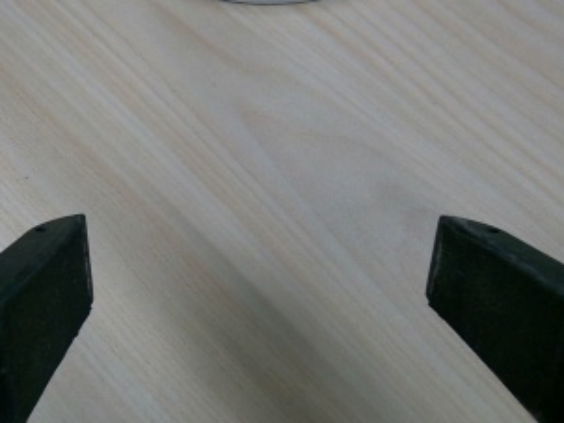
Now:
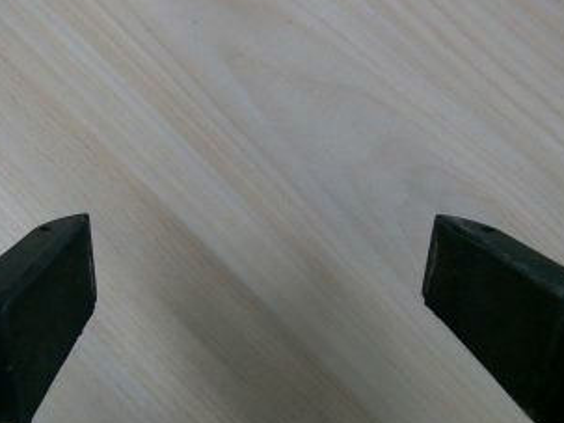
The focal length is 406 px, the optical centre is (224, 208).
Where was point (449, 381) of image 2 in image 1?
[449, 408]
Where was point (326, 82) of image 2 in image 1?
[330, 136]
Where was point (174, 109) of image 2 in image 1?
[195, 159]
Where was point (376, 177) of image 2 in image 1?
[376, 220]
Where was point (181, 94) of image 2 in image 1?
[202, 146]
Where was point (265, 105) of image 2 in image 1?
[276, 156]
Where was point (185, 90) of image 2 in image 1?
[205, 143]
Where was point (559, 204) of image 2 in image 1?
[543, 243]
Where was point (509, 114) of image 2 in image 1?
[493, 163]
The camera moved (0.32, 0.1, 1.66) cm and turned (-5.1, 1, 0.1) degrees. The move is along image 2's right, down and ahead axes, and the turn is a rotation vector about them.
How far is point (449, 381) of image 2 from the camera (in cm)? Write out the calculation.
Match in image 1: (449, 408)
Lens distortion: small
With the camera's turn undone = (449, 408) rotated by (5.1, -1, -0.1) degrees = (432, 363)
Parallax in y = 363 - 381 = -18 px
Pixels from centre = 363 - 208 = 155 px
Depth = (focal length × move down - pixels from centre × move ahead) / parallax = (406 × 0.1 - 155 × 1.66) / (-18) = (40.6 - 257.3) / (-18) = -216.7 / (-18) = 12.0 cm
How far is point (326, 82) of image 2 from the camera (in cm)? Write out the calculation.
Match in image 1: (330, 136)
Lens distortion: small
With the camera's turn undone = (330, 136) rotated by (5.1, -1, -0.1) degrees = (324, 98)
Parallax in y = 98 - 82 = 16 px
Pixels from centre = 98 - 208 = -110 px
Depth = (focal length × move down - pixels from centre × move ahead) / parallax = (406 × 0.1 - (-110) × 1.66) / 16 = (40.6 - (-182.6)) / 16 = 223.2 / 16 = 13.9 cm
